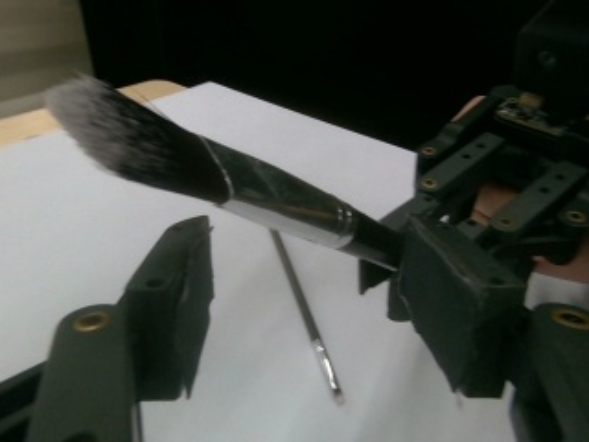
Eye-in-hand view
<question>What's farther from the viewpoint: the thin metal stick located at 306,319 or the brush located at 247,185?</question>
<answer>the thin metal stick</answer>
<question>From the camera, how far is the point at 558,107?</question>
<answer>The camera is 17.7 centimetres from the point at 558,107.</answer>
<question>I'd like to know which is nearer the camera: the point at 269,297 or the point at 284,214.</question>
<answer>The point at 284,214, by the look of it.</answer>
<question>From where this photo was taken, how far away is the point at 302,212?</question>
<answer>The point at 302,212 sits about 8.1 centimetres away.</answer>
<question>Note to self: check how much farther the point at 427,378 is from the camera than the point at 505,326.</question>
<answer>by 15.8 centimetres</answer>
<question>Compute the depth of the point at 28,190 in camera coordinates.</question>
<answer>It's about 30.4 centimetres away.</answer>
